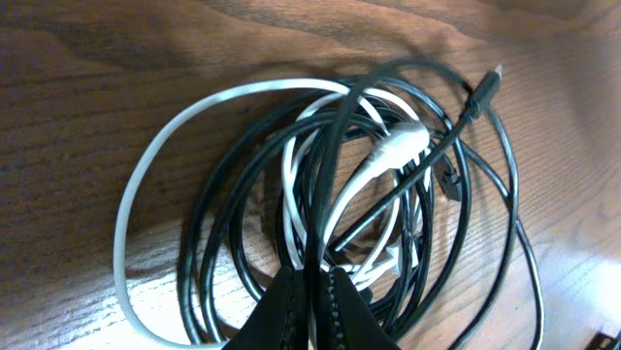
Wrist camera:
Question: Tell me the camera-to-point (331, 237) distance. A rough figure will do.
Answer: 14 centimetres

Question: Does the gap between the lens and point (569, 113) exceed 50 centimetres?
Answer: no

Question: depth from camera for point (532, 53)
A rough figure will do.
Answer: 23 centimetres

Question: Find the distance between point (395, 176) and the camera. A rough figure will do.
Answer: 15 centimetres

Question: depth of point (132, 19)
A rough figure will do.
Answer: 9 centimetres

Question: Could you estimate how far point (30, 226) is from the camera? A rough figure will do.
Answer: 9 centimetres

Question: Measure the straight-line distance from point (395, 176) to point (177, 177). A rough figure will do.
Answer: 10 centimetres

